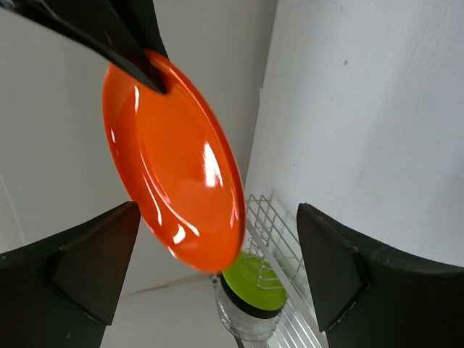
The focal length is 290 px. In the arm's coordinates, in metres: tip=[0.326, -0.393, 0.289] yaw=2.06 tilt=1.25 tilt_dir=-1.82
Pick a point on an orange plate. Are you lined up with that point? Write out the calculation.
Orange plate: at (172, 156)
Going straight down, the gripper lands at: (235, 206)
Offset right in the picture ~ -0.072 m
Offset up in the picture ~ 0.020 m
Picture right, in the arm's axes = (cos(yaw), sin(yaw)) = (cos(2.06), sin(2.06)) = (-0.470, 0.883)
Picture up, in the arm's axes = (-sin(yaw), cos(yaw)) = (-0.883, -0.470)
Move = offset right * picture right + offset up * picture up = -0.072 * (-0.470, 0.883) + 0.020 * (-0.883, -0.470) = (0.016, -0.073) m
New position = tip + move = (0.326, -0.393) + (0.016, -0.073) = (0.342, -0.466) m
Distance to move = sqrt(0.016**2 + (-0.073)**2) = 0.075 m
Lined up (within 0.02 m)? 0.075 >= 0.02, so no
